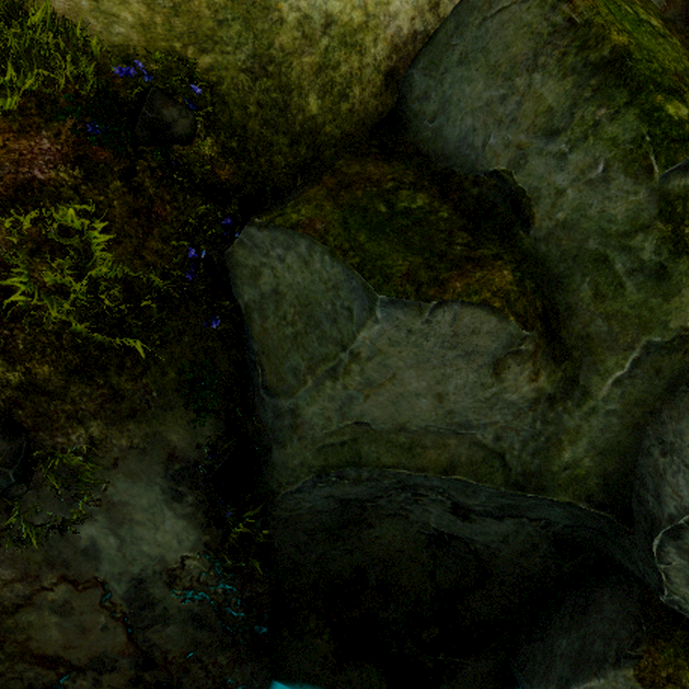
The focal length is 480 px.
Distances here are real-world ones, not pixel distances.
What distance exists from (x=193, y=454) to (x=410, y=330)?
122 inches

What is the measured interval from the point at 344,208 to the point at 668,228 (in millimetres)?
2992

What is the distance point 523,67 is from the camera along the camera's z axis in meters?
4.59

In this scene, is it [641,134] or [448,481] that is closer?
[641,134]

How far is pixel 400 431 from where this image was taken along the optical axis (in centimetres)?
549

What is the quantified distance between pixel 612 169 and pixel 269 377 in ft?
13.5

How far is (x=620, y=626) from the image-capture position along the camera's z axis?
19.0 ft

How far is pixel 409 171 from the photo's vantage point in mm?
5448

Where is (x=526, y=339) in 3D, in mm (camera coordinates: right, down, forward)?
(1748, -55, 4610)

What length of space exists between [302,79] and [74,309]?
3.75 meters

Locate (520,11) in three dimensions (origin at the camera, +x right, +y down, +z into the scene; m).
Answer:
(1.73, -3.28, 4.58)

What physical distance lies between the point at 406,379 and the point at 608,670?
4.04m

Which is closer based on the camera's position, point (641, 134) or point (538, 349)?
point (641, 134)

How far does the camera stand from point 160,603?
584 centimetres

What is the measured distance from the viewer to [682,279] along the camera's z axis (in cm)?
412

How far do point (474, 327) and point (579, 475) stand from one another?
2079 mm

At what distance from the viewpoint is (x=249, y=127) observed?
5.55 meters

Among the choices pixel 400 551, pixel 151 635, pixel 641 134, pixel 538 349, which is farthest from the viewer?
pixel 400 551

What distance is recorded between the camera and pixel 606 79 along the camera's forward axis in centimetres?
415

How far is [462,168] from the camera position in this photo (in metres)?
5.23

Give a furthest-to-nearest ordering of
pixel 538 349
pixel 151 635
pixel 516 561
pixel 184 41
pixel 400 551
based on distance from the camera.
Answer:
pixel 400 551 > pixel 516 561 > pixel 151 635 > pixel 184 41 > pixel 538 349

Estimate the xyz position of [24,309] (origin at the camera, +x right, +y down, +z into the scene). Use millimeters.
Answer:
(-2864, -322, 4337)

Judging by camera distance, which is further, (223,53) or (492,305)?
(223,53)
